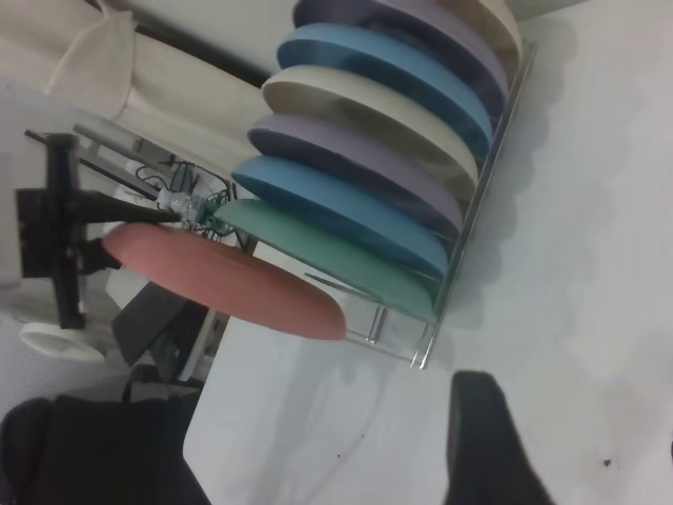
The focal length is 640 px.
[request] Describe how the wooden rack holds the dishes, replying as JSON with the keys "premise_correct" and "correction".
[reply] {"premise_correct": false, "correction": "The rack looks like shiny metal, not wood."}
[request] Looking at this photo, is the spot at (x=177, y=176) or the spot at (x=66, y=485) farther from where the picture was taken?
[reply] the spot at (x=177, y=176)
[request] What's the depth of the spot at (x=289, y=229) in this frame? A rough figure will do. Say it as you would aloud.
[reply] thirty-nine centimetres
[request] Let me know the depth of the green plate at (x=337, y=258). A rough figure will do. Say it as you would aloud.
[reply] thirty-nine centimetres
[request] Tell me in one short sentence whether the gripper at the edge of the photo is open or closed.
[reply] The gripper looks open, with its black fingers spread apart.
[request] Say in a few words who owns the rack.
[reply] Can't tell from the photo.
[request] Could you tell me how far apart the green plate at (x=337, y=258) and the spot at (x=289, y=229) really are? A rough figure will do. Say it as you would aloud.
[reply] three centimetres
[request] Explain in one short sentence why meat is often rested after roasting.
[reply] Resting lets the juices settle back through the meat, so less is lost when it is carved.
